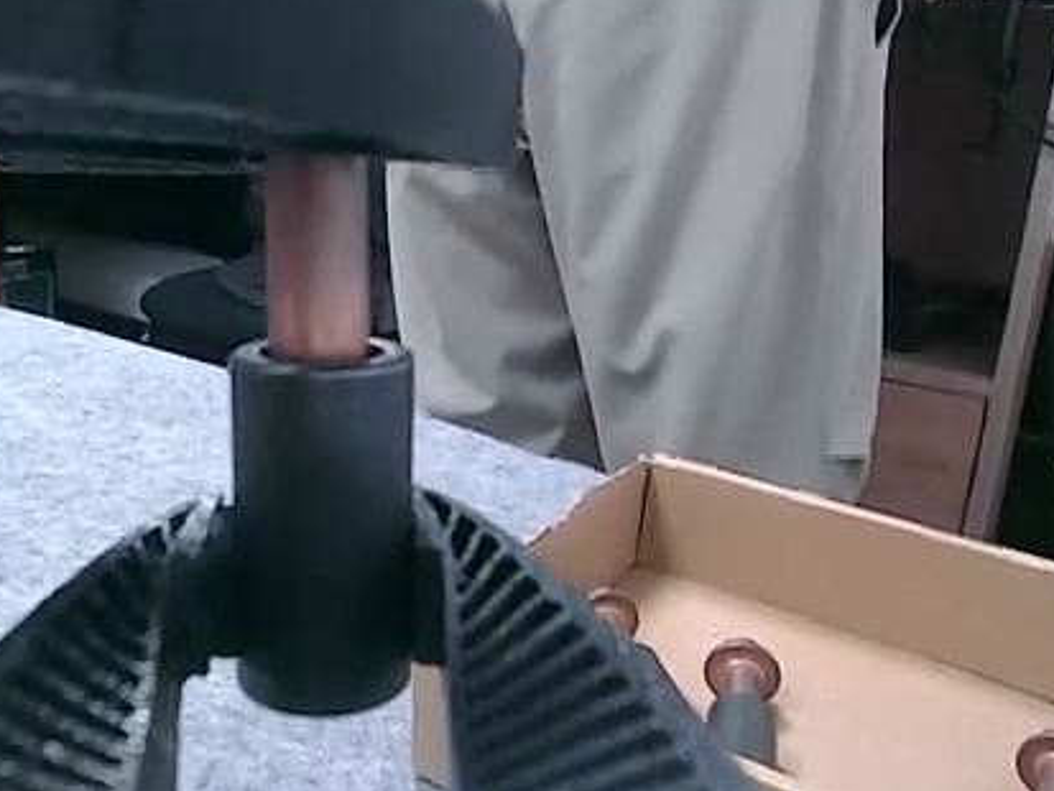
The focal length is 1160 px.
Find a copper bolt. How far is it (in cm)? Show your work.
Location: (738, 667)
Edges: (705, 669), (779, 669)
Size in the image = 779 − 705 = 74 px
Actual size ≈ 2.0 cm
Distance = focal length × actual size / size in the image = 1160 × 2.0 / 74 = 31.4 cm
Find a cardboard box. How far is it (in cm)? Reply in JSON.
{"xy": [927, 646], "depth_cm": 35.0}
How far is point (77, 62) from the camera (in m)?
0.073
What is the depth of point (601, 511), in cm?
36.9
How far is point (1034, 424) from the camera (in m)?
1.252
